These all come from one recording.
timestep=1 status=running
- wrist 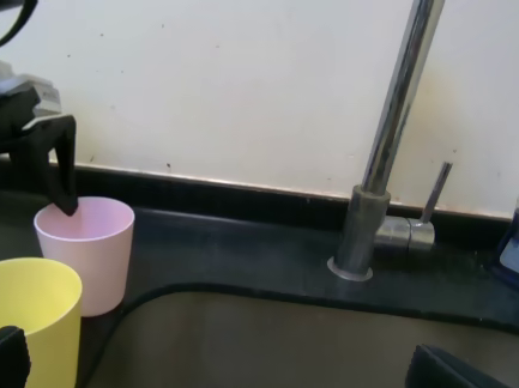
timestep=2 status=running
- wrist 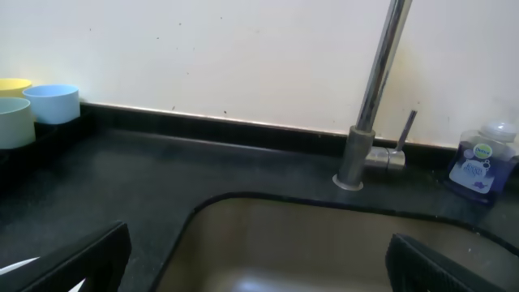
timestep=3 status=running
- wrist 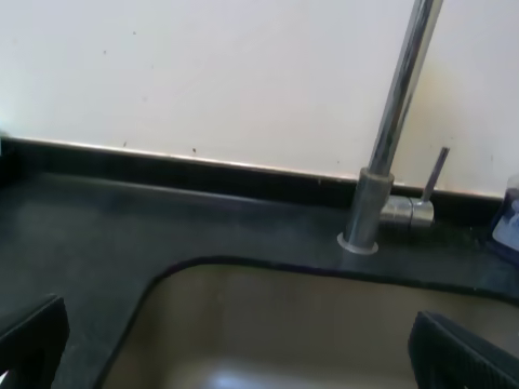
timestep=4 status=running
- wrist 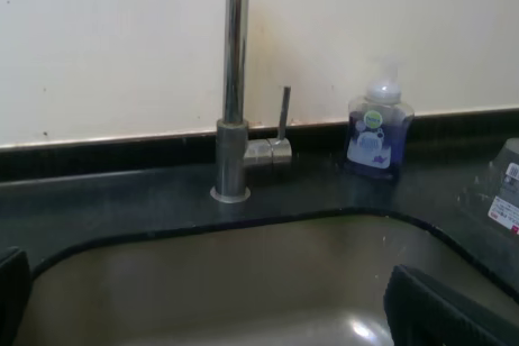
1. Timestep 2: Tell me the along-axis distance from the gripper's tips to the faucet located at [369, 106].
About 12.2 in
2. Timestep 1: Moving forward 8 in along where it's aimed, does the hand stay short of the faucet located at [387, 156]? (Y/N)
Y
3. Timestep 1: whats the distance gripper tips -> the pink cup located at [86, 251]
About 9.2 in
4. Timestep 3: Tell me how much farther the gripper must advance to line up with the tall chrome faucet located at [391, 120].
About 12.3 in
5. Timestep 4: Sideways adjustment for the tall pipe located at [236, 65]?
Right 1.0 in
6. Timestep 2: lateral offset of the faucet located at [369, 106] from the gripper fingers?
Right 6.3 in
